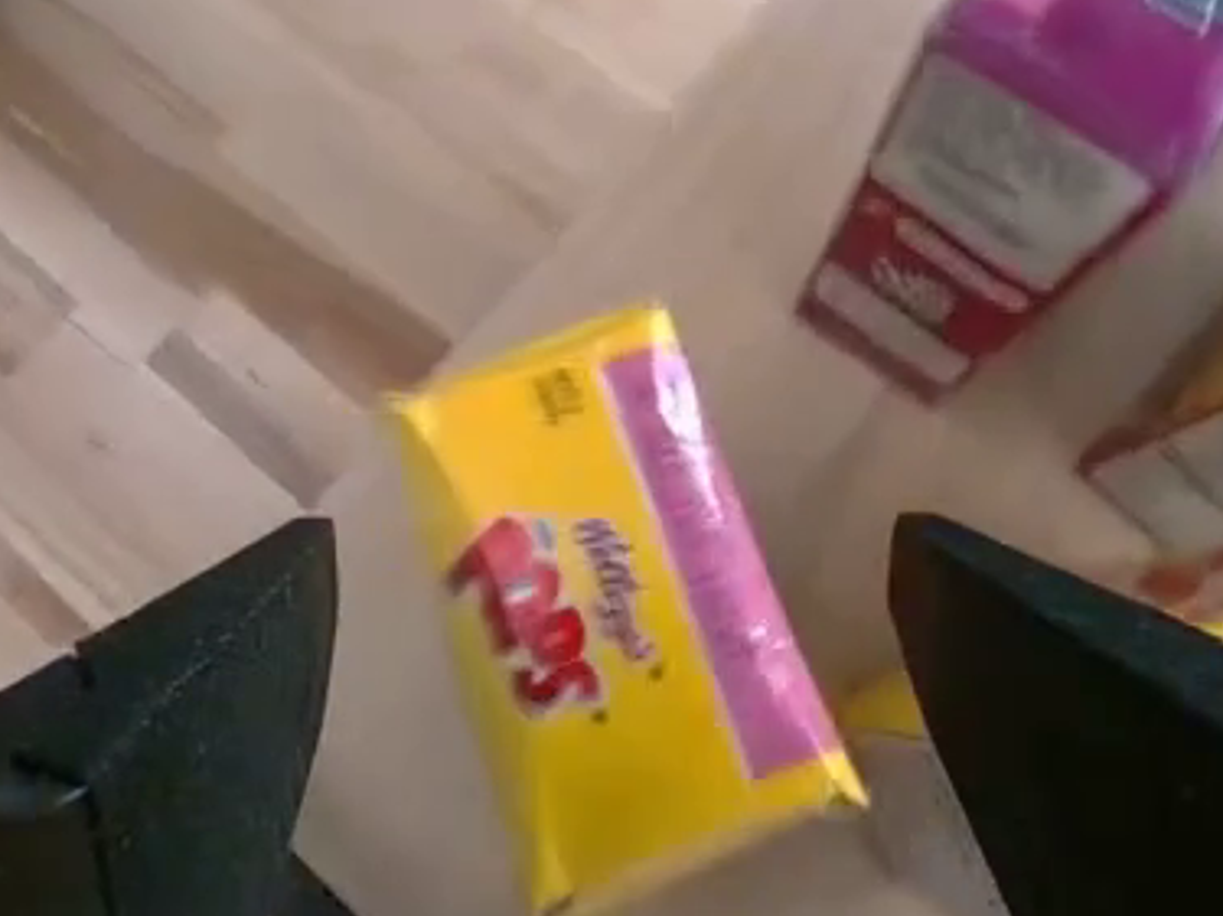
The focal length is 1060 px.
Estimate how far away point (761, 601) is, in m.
0.131
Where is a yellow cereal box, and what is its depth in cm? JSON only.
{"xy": [653, 722], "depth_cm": 12.6}
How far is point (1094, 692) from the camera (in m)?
0.074
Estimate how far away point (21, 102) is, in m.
0.474
